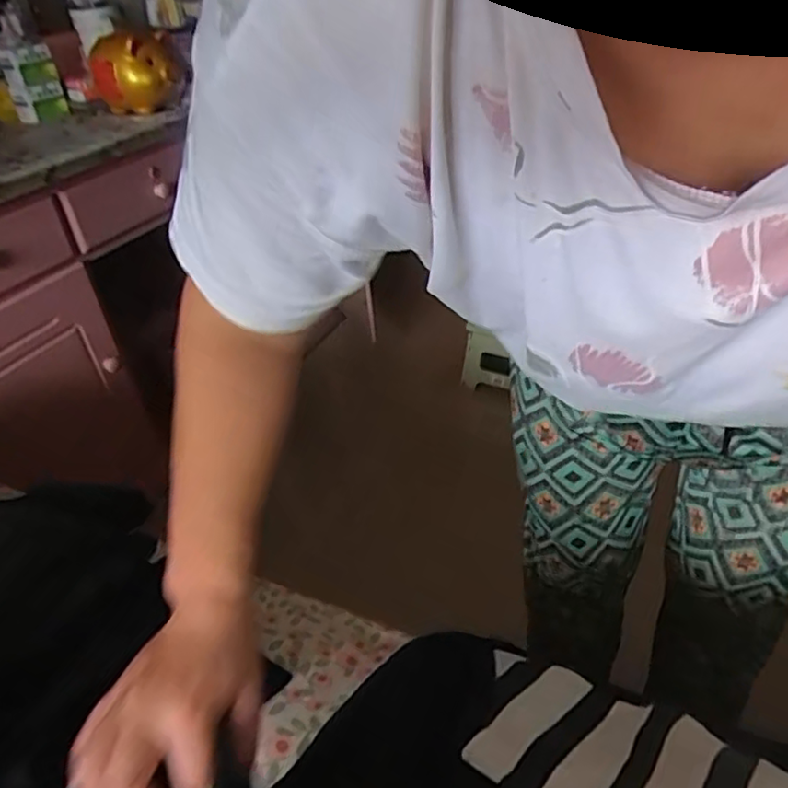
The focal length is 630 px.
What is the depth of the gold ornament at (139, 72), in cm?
120.0
